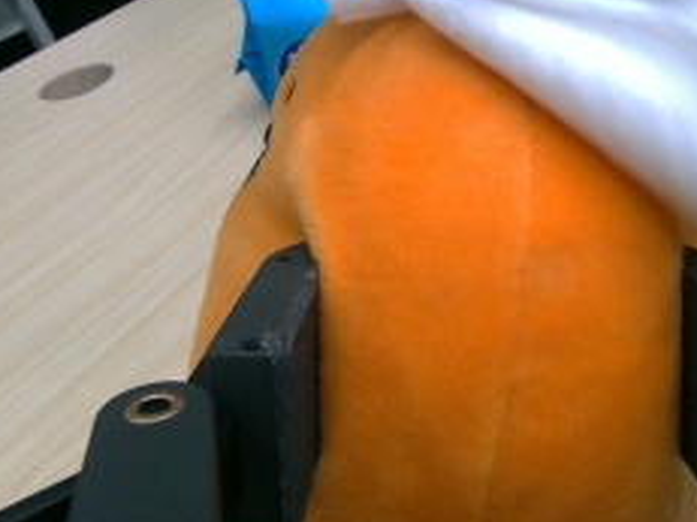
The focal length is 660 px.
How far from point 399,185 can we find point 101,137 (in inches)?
13.79

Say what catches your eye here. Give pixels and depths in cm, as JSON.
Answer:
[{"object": "orange plush toy", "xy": [487, 321], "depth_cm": 7.5}]

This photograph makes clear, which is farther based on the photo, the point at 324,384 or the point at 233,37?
the point at 233,37

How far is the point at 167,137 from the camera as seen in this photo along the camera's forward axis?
37.5 cm

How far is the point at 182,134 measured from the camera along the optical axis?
0.373 m

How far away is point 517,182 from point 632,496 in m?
0.040

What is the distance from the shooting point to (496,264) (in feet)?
0.245

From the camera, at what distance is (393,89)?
0.273 feet

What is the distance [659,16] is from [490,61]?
0.021 meters

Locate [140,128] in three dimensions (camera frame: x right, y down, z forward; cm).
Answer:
(-11.7, -7.6, 39.0)

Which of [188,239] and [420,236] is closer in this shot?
[420,236]

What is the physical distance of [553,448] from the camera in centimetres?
7.3

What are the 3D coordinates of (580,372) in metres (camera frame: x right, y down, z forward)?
(0.027, 0.013, 0.074)

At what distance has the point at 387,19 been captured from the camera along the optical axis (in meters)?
0.089

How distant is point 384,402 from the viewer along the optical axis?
0.256 ft

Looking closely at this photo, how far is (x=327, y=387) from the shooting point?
0.270 feet

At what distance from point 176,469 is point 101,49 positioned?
0.497 meters

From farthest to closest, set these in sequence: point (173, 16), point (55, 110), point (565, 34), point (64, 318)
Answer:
point (173, 16)
point (55, 110)
point (64, 318)
point (565, 34)
